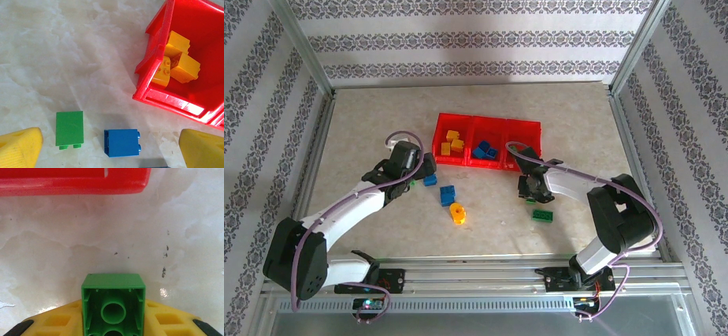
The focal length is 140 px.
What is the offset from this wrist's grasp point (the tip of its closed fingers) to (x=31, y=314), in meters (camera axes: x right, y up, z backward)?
(-0.057, -0.008, -0.002)

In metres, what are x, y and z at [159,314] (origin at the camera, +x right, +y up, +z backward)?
(0.024, -0.031, -0.070)

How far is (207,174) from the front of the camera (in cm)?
7.8

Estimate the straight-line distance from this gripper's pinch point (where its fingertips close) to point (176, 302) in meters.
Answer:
0.043

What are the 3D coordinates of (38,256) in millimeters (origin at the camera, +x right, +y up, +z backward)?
(-47, -2, -88)

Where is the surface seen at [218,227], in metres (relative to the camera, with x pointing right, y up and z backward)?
(0.066, 0.016, -0.084)

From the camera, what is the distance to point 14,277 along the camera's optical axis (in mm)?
91

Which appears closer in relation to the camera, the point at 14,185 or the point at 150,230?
the point at 14,185

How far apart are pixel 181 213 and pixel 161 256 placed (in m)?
0.028

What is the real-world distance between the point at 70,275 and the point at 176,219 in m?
0.075

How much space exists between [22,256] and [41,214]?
0.099 feet

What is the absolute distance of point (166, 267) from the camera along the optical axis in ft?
0.292

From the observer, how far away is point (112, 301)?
72 millimetres

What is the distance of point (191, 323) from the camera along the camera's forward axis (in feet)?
0.198

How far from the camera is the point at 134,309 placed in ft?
0.271

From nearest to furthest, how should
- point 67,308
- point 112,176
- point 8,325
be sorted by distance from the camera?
1. point 112,176
2. point 67,308
3. point 8,325

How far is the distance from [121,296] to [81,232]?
0.045m

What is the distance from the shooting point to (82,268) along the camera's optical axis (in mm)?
89

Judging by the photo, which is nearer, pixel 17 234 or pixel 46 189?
pixel 46 189

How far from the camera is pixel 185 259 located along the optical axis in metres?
0.088

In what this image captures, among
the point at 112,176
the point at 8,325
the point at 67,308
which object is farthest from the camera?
the point at 8,325

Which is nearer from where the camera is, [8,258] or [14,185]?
[14,185]

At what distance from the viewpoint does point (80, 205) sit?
0.082 m

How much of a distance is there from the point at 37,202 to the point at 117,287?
69 millimetres

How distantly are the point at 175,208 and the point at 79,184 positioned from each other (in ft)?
0.194

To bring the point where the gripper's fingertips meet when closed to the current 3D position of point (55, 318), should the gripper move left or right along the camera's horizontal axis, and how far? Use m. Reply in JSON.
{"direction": "left", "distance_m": 0.030}
